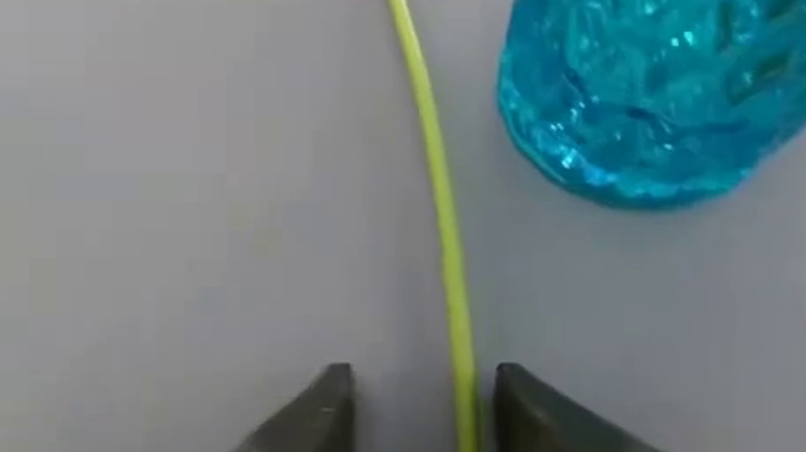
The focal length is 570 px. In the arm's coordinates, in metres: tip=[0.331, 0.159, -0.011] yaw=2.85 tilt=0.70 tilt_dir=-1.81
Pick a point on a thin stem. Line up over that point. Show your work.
Thin stem: at (453, 278)
Where the gripper would land: (426, 398)
Offset right in the picture ≈ 0.006 m
Offset up in the picture ≈ 0.019 m
Picture right, in the arm's axes = (cos(yaw), sin(yaw)) = (cos(2.85), sin(2.85)) = (-0.958, 0.287)
Picture up, in the arm's axes = (-sin(yaw), cos(yaw)) = (-0.287, -0.958)
Move = offset right · picture right + offset up · picture up = 0.006 · (-0.958, 0.287) + 0.019 · (-0.287, -0.958) = (-0.011, -0.016) m
Target = tip + move = (0.331, 0.159) + (-0.011, -0.016) = (0.320, 0.143) m
Distance to move = √((-0.011)² + (-0.016)²) = 0.019 m
Lined up before the move (within 0.02 m)? 0.019 < 0.02, so yes
